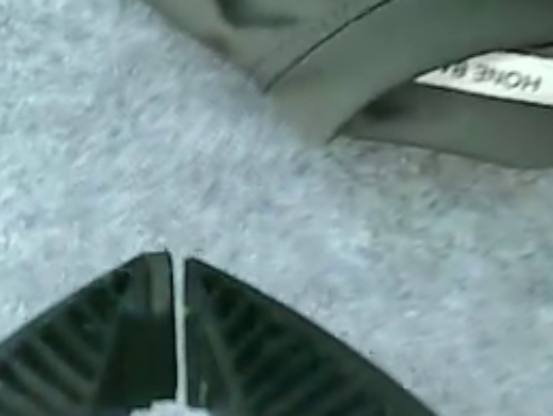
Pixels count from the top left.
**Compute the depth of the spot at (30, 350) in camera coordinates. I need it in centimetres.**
11

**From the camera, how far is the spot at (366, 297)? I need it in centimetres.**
24

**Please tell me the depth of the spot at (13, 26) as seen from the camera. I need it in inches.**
10

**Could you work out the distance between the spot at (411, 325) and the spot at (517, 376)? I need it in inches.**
1

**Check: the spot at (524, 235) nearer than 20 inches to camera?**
yes

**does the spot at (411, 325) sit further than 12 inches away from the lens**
no

